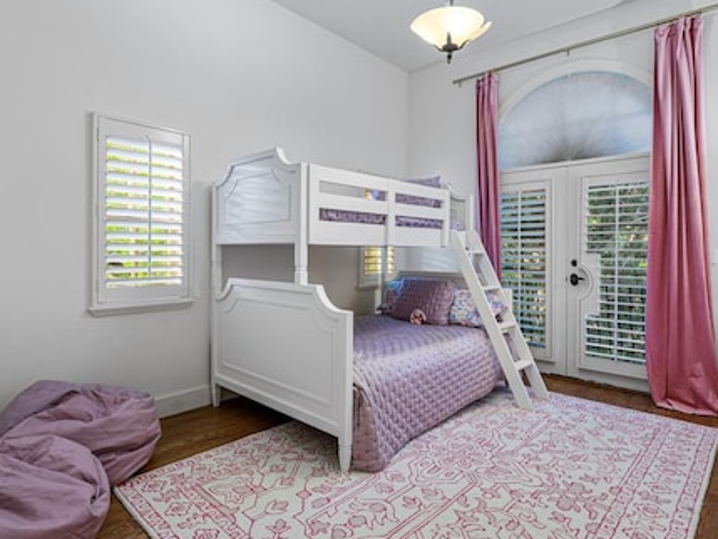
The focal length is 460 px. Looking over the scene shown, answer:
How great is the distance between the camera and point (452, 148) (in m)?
4.71

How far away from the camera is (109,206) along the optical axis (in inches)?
109

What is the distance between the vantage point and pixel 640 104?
3633mm

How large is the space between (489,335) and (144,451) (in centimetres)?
232

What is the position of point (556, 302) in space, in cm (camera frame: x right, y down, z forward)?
(175, 28, 408)

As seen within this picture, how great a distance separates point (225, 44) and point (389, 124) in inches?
78.7

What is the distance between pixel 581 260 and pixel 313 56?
2921 millimetres

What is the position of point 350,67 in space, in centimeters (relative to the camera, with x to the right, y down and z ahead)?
(-8, -194, 437)

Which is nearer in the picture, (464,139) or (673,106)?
(673,106)

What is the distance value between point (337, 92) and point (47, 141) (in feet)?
8.08

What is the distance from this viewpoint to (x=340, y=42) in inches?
167

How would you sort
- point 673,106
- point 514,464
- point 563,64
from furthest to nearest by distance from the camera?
point 563,64 > point 673,106 > point 514,464

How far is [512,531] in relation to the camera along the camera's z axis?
184 centimetres

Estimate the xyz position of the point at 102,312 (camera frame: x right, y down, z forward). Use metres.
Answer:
(-1.53, 0.25, 2.79)

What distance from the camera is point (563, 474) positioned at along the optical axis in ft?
7.51

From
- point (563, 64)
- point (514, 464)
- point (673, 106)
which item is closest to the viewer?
point (514, 464)

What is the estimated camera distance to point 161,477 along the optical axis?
2.27 metres

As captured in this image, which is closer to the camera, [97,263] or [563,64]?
[97,263]

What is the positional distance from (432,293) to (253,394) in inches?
65.9

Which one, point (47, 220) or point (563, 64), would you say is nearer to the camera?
point (47, 220)

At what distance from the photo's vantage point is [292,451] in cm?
258

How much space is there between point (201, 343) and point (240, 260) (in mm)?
664

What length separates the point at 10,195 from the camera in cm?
245
